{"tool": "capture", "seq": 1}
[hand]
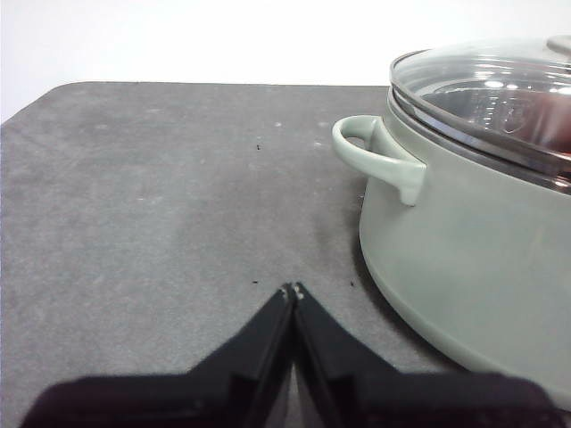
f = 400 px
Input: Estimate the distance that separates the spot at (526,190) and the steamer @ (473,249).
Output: Around 38 millimeters.
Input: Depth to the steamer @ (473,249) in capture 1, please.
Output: Around 192 millimeters.
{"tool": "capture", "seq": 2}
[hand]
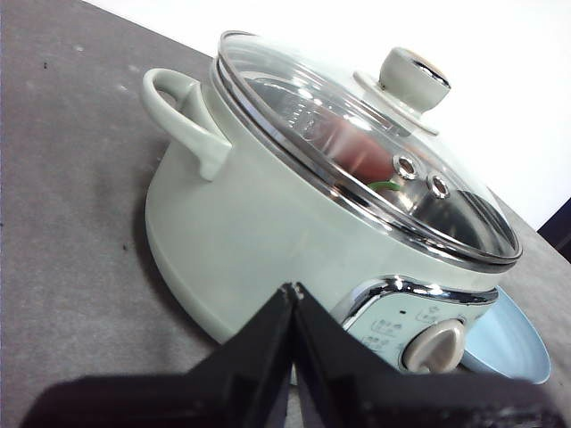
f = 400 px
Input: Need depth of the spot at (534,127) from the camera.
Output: Around 1115 millimeters.
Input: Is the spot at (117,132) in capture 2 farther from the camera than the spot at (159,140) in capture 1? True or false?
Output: False.
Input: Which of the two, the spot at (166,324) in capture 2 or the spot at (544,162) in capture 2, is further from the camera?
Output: The spot at (544,162) in capture 2.
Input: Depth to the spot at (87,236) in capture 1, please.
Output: Around 344 millimeters.
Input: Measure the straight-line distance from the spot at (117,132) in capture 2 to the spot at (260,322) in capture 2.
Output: Around 341 millimeters.
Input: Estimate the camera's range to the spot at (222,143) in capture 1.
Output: Around 516 millimeters.
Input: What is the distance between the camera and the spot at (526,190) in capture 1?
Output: Around 167 millimeters.
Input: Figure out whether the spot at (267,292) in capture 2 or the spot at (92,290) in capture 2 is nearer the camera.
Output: The spot at (267,292) in capture 2.
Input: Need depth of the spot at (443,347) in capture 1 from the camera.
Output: Around 229 millimeters.
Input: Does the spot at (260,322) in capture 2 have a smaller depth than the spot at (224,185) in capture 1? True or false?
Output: True.
